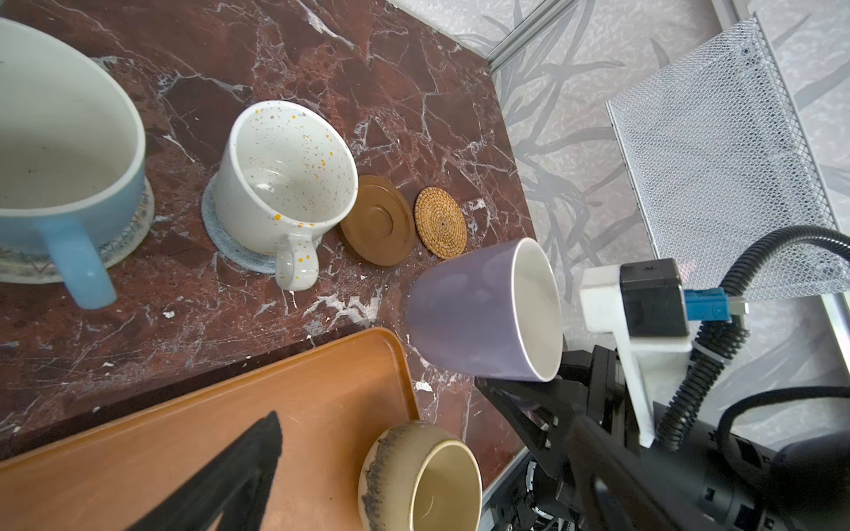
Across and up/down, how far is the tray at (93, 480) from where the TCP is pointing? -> Slide 201 millimeters left and 104 millimeters down.
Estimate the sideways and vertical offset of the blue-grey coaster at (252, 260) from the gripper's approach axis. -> It's 150 millimeters left and 29 millimeters down.
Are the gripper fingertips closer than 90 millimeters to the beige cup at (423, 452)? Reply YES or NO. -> NO
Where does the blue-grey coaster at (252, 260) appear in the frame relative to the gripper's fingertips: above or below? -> The blue-grey coaster at (252, 260) appears above the gripper's fingertips in the frame.
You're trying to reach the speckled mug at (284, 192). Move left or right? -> Going by the photo, left.
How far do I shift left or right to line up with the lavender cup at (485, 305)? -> About 39 millimeters right, I think.
